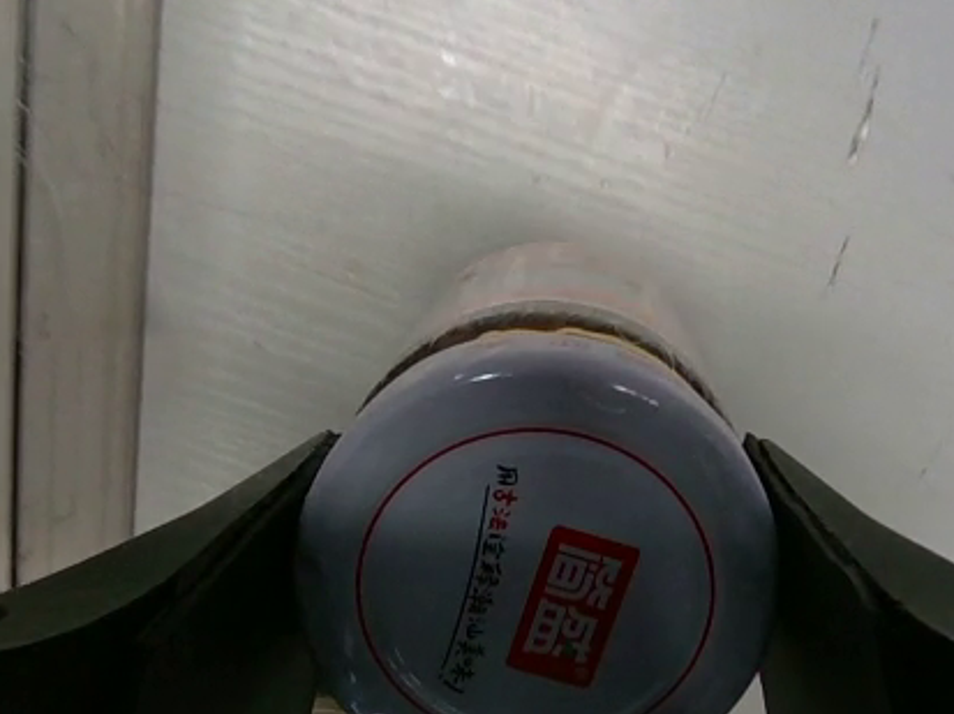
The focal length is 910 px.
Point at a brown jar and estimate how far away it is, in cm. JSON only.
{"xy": [539, 588], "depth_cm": 11.0}
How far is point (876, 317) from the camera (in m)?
0.235
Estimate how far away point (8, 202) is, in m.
0.210
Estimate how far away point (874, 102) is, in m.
0.224
